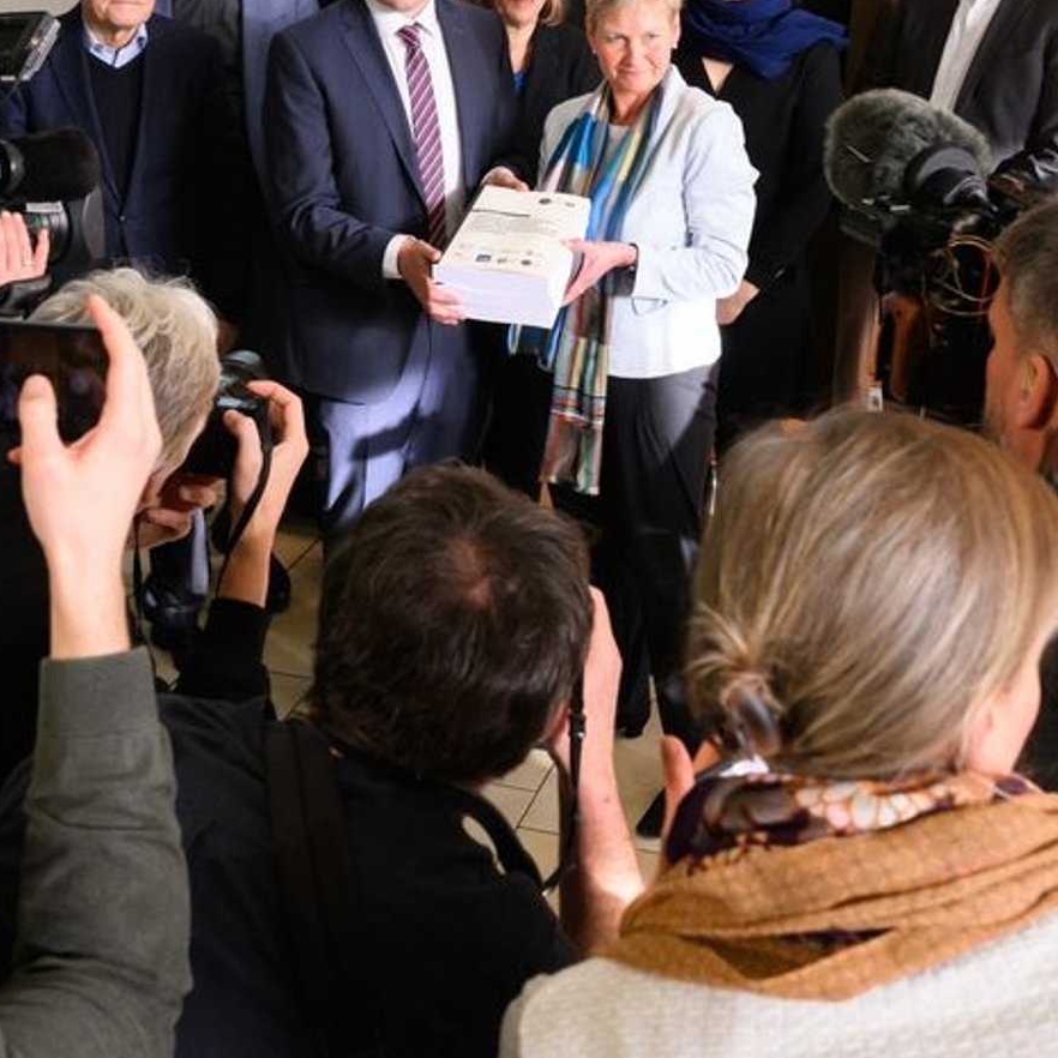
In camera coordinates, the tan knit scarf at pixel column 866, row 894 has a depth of 1.34 meters.
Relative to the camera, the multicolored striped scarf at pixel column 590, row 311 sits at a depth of 3.17 meters.
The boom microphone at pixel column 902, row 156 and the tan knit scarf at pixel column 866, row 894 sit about 1.38 meters from each other.
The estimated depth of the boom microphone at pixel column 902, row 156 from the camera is 2.56 meters.
